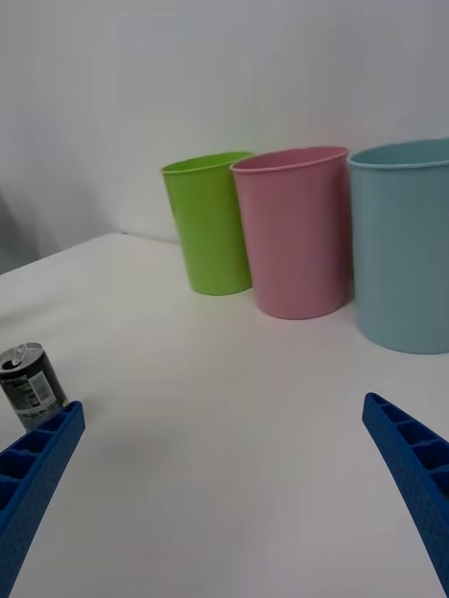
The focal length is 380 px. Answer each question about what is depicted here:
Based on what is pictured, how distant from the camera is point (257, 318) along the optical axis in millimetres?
587

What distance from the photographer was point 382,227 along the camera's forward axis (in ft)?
1.299

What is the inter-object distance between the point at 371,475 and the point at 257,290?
1.068 feet

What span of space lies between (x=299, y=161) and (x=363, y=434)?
41.2 cm

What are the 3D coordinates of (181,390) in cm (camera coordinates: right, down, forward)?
(-5.2, 11.2, 46.1)

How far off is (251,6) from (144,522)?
686mm

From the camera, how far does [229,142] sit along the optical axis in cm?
70.7

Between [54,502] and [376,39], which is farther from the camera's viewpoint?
[376,39]

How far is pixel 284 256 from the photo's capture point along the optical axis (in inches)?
20.31

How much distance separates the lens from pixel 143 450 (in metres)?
0.386

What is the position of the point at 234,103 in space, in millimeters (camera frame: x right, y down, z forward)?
(18, -343, 660)

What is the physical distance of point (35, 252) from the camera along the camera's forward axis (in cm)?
182.6

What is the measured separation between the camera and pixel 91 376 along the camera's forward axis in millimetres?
520

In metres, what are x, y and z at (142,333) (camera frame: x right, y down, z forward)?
(-0.131, 0.056, 0.602)

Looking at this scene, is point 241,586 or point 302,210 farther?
point 302,210

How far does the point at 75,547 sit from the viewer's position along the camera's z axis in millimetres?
304

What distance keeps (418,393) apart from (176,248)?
693 mm

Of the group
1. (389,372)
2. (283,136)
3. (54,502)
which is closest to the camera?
(54,502)

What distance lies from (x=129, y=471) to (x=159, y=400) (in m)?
0.101

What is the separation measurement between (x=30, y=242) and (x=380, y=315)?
5.897 feet

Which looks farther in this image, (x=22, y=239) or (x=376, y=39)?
(x=22, y=239)

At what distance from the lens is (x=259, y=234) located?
519mm

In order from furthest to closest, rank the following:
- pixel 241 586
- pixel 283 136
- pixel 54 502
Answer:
pixel 283 136, pixel 54 502, pixel 241 586
